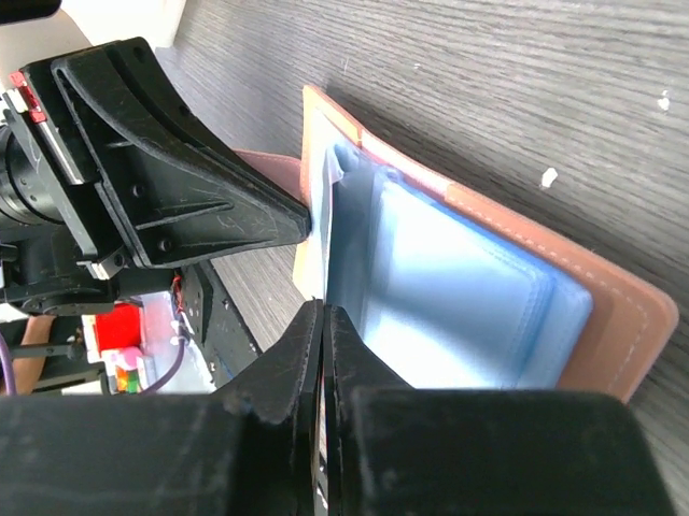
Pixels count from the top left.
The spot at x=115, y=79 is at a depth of 19.5cm.
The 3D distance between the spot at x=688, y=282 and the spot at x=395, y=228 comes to 7.6cm.
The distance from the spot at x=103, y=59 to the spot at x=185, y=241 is 8.7cm.
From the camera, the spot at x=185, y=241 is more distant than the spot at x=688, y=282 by 13.2cm.
